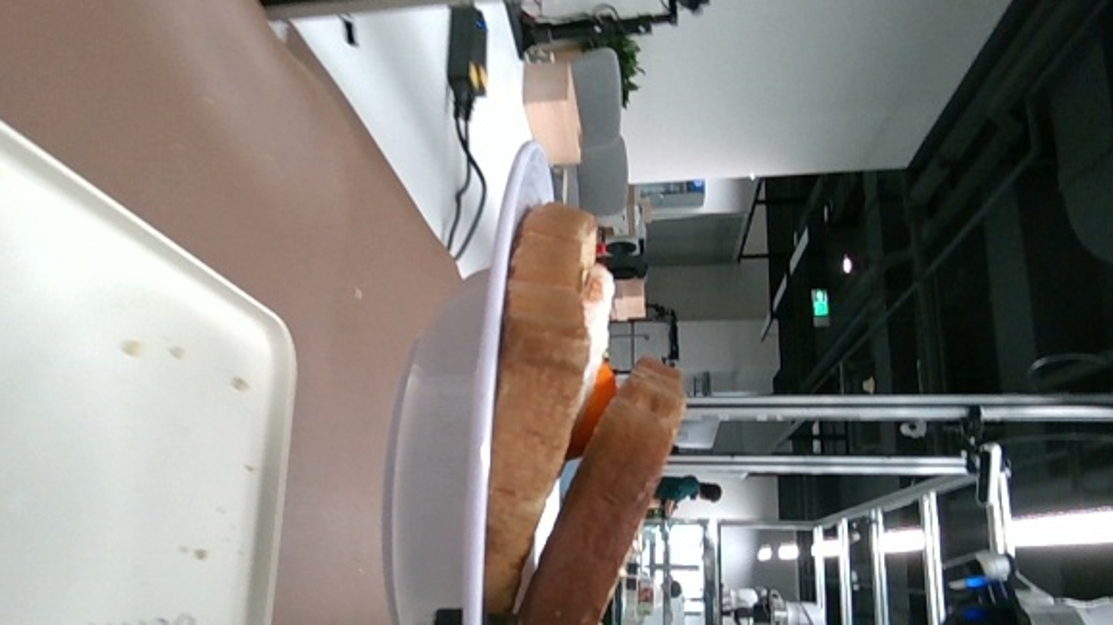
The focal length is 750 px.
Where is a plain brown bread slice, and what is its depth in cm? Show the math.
Location: (612, 491)
Opposite edges: (561, 510), (631, 539)
Size in the image = √((631 - 561)² + (539 - 510)²) = 76 px
Real size ≈ 1.6 cm
Distance from the camera = focal length × real size / size in the image = 750 × 1.6 / 76 = 15.8 cm
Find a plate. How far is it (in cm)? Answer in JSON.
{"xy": [445, 408], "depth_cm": 15.6}
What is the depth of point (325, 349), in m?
0.563
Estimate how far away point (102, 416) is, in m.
0.330
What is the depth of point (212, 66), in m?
0.414
